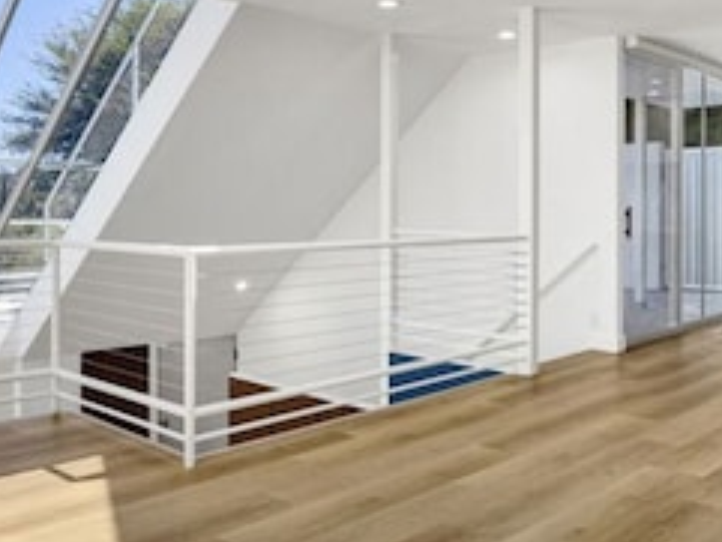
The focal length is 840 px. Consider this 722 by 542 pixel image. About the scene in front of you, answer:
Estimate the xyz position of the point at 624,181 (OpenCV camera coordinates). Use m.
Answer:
(2.04, -0.72, 6.63)

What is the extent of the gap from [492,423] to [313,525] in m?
1.58

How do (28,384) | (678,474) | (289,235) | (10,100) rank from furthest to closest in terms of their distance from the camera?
(289,235) > (28,384) > (10,100) > (678,474)

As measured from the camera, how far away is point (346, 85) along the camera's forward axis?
7.04 metres

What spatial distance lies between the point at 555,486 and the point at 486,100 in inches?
197

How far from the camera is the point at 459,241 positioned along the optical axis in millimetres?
5012

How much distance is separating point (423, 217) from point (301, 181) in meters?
1.32

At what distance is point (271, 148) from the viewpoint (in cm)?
703

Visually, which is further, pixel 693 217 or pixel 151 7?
pixel 693 217

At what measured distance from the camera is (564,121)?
6840mm

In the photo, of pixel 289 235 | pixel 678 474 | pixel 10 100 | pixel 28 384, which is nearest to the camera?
pixel 678 474

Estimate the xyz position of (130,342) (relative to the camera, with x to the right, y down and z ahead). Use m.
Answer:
(-2.11, 0.63, 7.56)

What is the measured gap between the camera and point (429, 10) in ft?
18.5

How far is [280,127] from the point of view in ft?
22.5

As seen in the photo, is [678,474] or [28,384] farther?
[28,384]

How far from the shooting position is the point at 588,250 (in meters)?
6.65

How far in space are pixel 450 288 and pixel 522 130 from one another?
2.42 m

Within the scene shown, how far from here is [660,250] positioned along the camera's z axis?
7029mm

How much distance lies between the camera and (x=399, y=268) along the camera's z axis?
746cm

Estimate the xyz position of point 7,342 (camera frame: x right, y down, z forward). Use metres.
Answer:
(-3.01, 0.59, 6.99)

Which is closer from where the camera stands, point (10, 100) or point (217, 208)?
point (10, 100)

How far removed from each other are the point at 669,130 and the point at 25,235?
5292mm

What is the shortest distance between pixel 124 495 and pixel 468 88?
5647 mm
